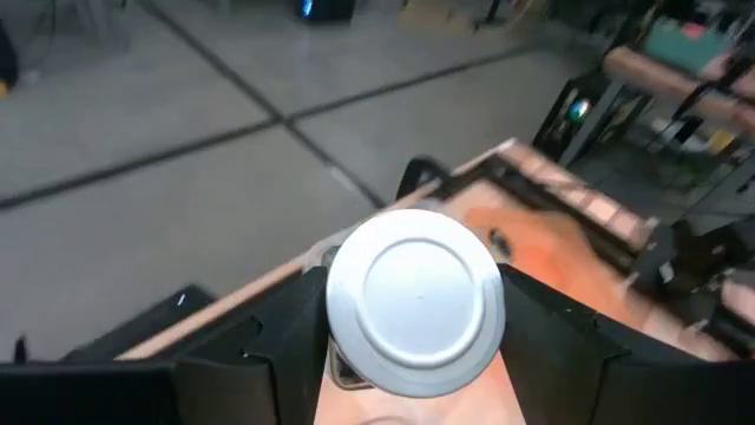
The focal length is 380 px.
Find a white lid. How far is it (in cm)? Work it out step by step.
Position in the image: (415, 298)
Opposite edges: (415, 209), (415, 397)
Apparent size = 397 − 209 = 188 px
Physical size ≈ 4.4 cm
Distance = focal length × physical size / apparent size = 380 × 4.4 / 188 = 8.9 cm
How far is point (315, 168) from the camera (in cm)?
205.3
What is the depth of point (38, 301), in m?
1.27
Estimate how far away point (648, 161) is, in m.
2.34
